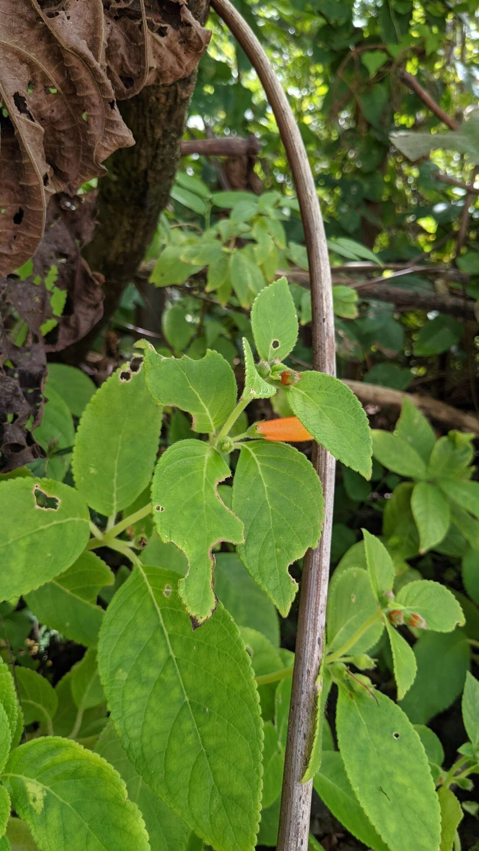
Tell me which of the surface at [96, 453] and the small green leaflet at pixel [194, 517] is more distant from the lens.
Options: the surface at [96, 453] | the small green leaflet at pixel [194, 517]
the surface at [96, 453]
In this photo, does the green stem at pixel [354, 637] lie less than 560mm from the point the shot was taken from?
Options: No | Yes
Yes
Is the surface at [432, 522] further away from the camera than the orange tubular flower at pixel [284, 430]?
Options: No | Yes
Yes
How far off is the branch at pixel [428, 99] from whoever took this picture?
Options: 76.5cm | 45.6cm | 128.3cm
76.5cm
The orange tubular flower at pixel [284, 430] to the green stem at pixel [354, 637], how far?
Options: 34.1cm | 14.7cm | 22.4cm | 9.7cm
9.7cm
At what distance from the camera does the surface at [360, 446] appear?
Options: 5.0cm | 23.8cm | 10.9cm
23.8cm
